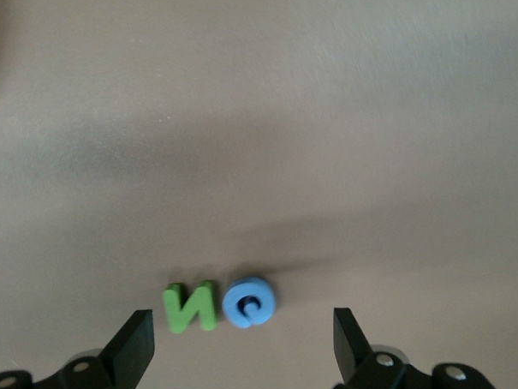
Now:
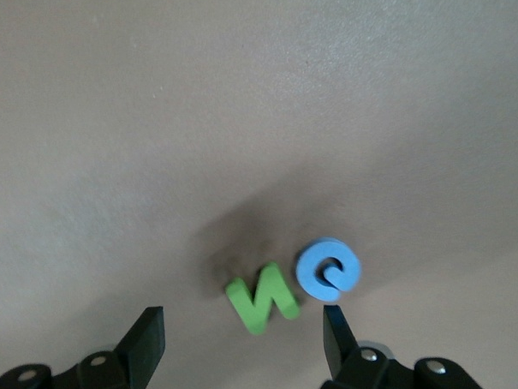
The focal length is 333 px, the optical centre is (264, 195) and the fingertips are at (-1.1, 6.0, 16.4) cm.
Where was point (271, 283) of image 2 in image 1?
[200, 299]
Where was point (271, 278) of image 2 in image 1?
[202, 295]
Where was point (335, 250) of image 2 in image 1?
[258, 292]
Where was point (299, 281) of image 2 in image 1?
[222, 305]
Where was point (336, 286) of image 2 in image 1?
[250, 319]
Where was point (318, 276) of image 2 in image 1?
[239, 308]
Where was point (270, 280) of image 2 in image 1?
[201, 297]
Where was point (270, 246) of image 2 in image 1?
[212, 268]
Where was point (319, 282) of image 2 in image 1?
[238, 312]
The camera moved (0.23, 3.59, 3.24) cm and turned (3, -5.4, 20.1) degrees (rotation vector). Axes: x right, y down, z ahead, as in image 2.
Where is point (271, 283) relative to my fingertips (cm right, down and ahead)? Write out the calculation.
Match in image 1: (200, 299)
Lens distortion: small
Corrected for the turn = (200, 299) rotated by (-3, 5.4, -20.1) degrees = (273, 328)
Parallax in y = 328 − 283 = 45 px
Pixels from centre = 328 − 195 = 133 px
Depth = (focal length × move down − pixels from centre × move ahead) / parallax = (333 × 3.59 − 133 × 3.24) / 45 = (1195.47 − 430.92) / 45 = 764.55 / 45 = 17.0 cm
Right of the camera = (x − centre x) × depth / focal length = (271 − 264) × 17.0 / 333 = 0.4 cm
Down from the camera = (y − centre y) × depth / focal length = (283 − 195) × 17.0 / 333 = 4.5 cm
From the fingertips = (right, down, depth) − fingertips = (0.4, 4.5, 17.0) − (-1.1, 6.0, 16.4) = (1.5, -1.5, 0.6) cm
Between the fingers? maybe
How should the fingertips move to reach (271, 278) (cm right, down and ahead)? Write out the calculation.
Match in image 1: (202, 295)
Lens distortion: small
Corrected for the turn = (202, 295) rotated by (-3, 5.4, -20.1) degrees = (274, 323)
Parallax in y = 323 − 278 = 45 px
Pixels from centre = 323 − 195 = 128 px
Depth = (focal length × move down − pixels from centre × move ahead) / parallax = (333 × 3.59 − 128 × 3.24) / 45 = (1195.47 − 414.72) / 45 = 780.75 / 45 = 17.4 cm
Right of the camera = (x − centre x) × depth / focal length = (271 − 264) × 17.4 / 333 = 0.4 cm
Down from the camera = (y − centre y) × depth / focal length = (278 − 195) × 17.4 / 333 = 4.3 cm
From the fingertips = (right, down, depth) − fingertips = (0.4, 4.3, 17.4) − (-1.1, 6.0, 16.4) = (1.5, -1.7, 1.0) cm
Between the fingers? maybe
